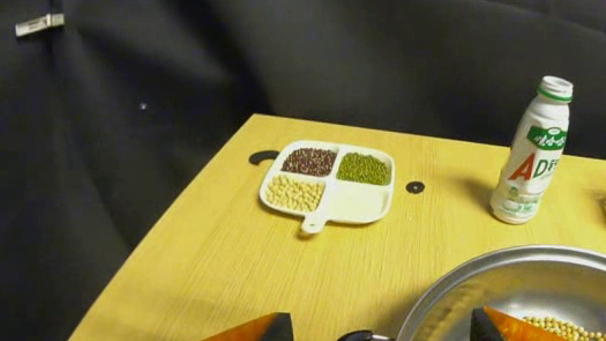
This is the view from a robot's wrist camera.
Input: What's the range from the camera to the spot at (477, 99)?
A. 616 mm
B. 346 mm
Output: A
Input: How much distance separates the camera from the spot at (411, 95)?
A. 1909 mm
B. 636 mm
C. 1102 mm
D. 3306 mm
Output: B
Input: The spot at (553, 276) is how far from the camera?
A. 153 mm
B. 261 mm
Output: B
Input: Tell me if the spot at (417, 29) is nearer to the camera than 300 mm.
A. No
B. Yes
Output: A
